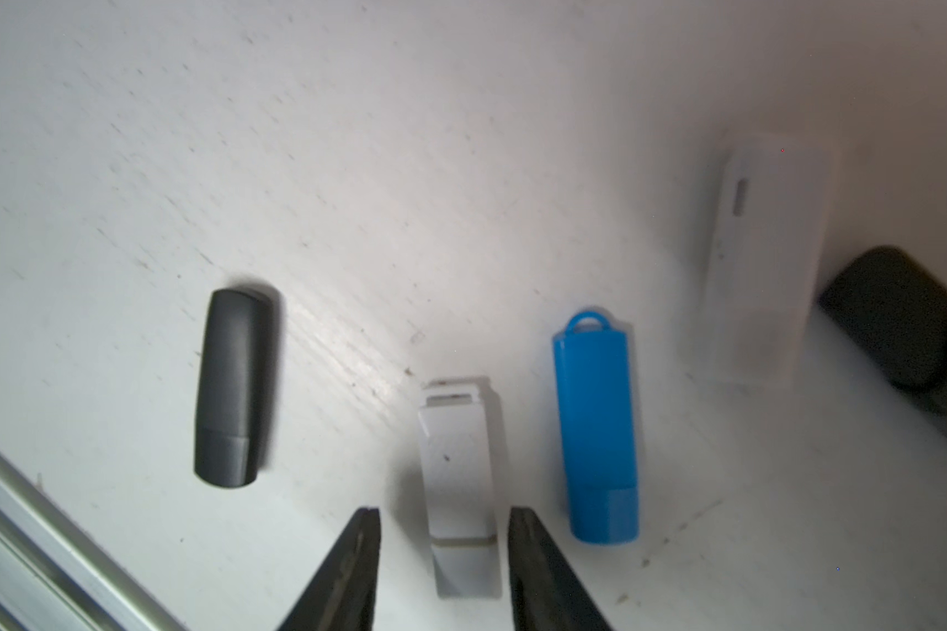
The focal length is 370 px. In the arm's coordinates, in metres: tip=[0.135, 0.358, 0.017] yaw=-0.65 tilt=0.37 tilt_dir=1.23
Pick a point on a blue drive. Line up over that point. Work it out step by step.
Blue drive: pixel (597, 429)
Spot straight below the gripper: (436, 519)
Gap right in the picture ≈ 0.039 m
Gap up in the picture ≈ 0.026 m
Picture right, in the arm's axes = (cos(yaw), sin(yaw)) = (cos(-0.65), sin(-0.65)) = (0.796, -0.605)
Picture up, in the arm's axes = (-sin(yaw), cos(yaw)) = (0.605, 0.796)
Move = gap right × picture right + gap up × picture up = 0.039 × (0.796, -0.605) + 0.026 × (0.605, 0.796) = (0.047, -0.003) m
Target = tip + move = (0.135, 0.358) + (0.047, -0.003) = (0.182, 0.355) m
Length of the move = √(0.047² + (-0.003)²) = 0.047 m
Lined up to begin with (within 0.02 m)? 0.047 ≥ 0.02, so no
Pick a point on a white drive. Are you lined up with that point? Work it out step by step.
White drive: pixel (463, 486)
Spot straight below the gripper: (436, 519)
Gap right in the picture ≈ 0.007 m
Gap up in the picture ≈ 0.009 m
Picture right, in the arm's axes = (cos(yaw), sin(yaw)) = (cos(-0.65), sin(-0.65)) = (0.796, -0.605)
Picture up, in the arm's axes = (-sin(yaw), cos(yaw)) = (0.605, 0.796)
Move = gap right × picture right + gap up × picture up = 0.007 × (0.796, -0.605) + 0.009 × (0.605, 0.796) = (0.011, 0.003) m
Target = tip + move = (0.135, 0.358) + (0.011, 0.003) = (0.146, 0.361) m
Length of the move = √(0.011² + 0.003²) = 0.011 m
Lined up (within 0.02 m)? 0.011 < 0.02, so yes
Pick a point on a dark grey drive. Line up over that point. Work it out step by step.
Dark grey drive: pixel (237, 387)
Spot straight below the gripper: (436, 519)
Gap right in the picture ≈ -0.053 m
Gap up in the picture ≈ 0.032 m
Picture right, in the arm's axes = (cos(yaw), sin(yaw)) = (cos(-0.65), sin(-0.65)) = (0.796, -0.605)
Picture up, in the arm's axes = (-sin(yaw), cos(yaw)) = (0.605, 0.796)
Move = gap right × picture right + gap up × picture up = -0.053 × (0.796, -0.605) + 0.032 × (0.605, 0.796) = (-0.023, 0.058) m
Target = tip + move = (0.135, 0.358) + (-0.023, 0.058) = (0.112, 0.416) m
Length of the move = √((-0.023)² + 0.058²) = 0.062 m
Lined up to begin with (within 0.02 m)? 0.062 ≥ 0.02, so no
